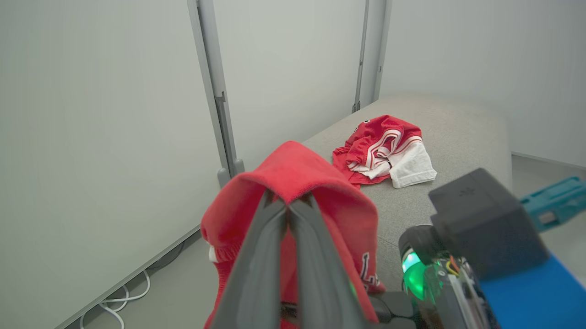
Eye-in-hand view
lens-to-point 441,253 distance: 9.6 cm
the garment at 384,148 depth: 50.7 cm
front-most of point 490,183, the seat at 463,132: Point 490,183
